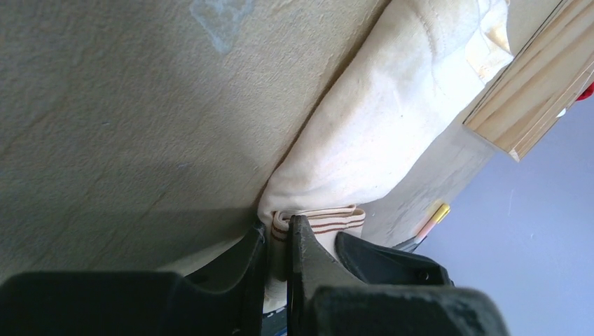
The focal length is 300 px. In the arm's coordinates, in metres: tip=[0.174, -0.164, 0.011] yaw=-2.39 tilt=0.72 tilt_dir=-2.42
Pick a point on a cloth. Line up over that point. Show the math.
Cloth: at (378, 127)
Where the gripper would land: (275, 211)
Gap right in the image ~ 0.046 m
Gap up in the image ~ 0.042 m
Image right, in the arm's axes = (cos(yaw), sin(yaw)) = (cos(-2.39), sin(-2.39)) = (-0.731, -0.683)
Image up, in the arm's axes = (-sin(yaw), cos(yaw)) = (0.683, -0.731)
Move = gap right * image right + gap up * image up = 0.046 * (-0.731, -0.683) + 0.042 * (0.683, -0.731) = (-0.005, -0.062) m
New position = tip + move = (0.174, -0.164) + (-0.005, -0.062) = (0.169, -0.226) m
Length of the move = sqrt((-0.005)**2 + (-0.062)**2) = 0.062 m
Lined up before the move (within 0.02 m)? 0.062 >= 0.02, so no
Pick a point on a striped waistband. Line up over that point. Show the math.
Striped waistband: at (329, 221)
Where the gripper would land: (275, 211)
Gap right in the image ~ 0.022 m
Gap up in the image ~ -0.013 m
Image right, in the arm's axes = (cos(yaw), sin(yaw)) = (cos(-2.39), sin(-2.39)) = (-0.731, -0.683)
Image up, in the arm's axes = (-sin(yaw), cos(yaw)) = (0.683, -0.731)
Move = gap right * image right + gap up * image up = 0.022 * (-0.731, -0.683) + (-0.013) * (0.683, -0.731) = (-0.025, -0.006) m
New position = tip + move = (0.174, -0.164) + (-0.025, -0.006) = (0.149, -0.170) m
Length of the move = sqrt((-0.025)**2 + (-0.006)**2) = 0.026 m
Lined up before the move (within 0.02 m)? 0.026 >= 0.02, so no
